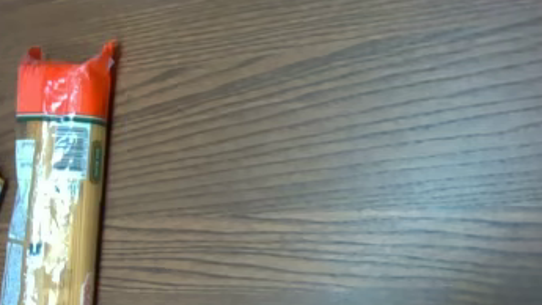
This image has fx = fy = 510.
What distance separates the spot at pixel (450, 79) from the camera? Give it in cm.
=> 34.3 cm
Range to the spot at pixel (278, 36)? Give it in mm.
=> 391 mm
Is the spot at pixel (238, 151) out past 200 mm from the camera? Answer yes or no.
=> Yes
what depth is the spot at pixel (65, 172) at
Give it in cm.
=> 39.8 cm
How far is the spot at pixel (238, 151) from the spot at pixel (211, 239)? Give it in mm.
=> 70 mm
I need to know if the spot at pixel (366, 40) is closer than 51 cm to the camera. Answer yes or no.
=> Yes
